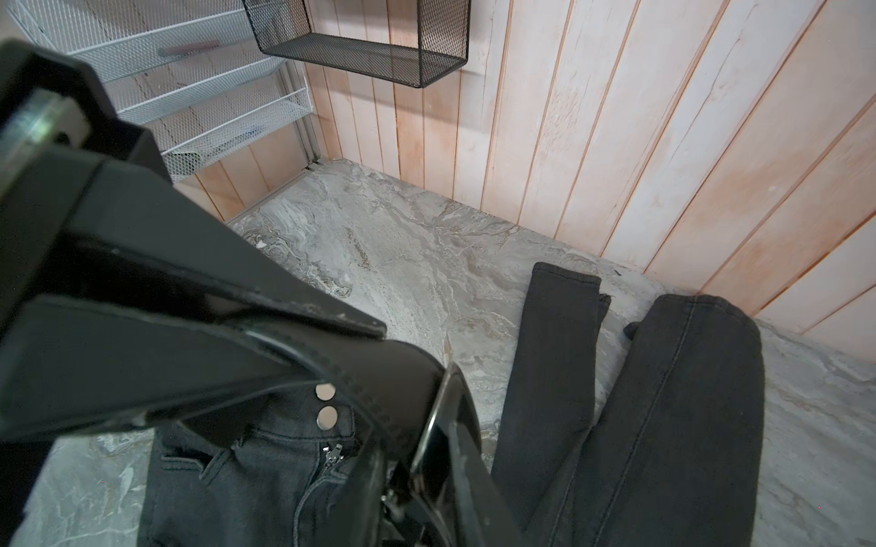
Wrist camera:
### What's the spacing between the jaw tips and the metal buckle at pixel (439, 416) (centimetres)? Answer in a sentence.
The metal buckle at pixel (439, 416) sits 1.6 cm from the gripper's fingertips.

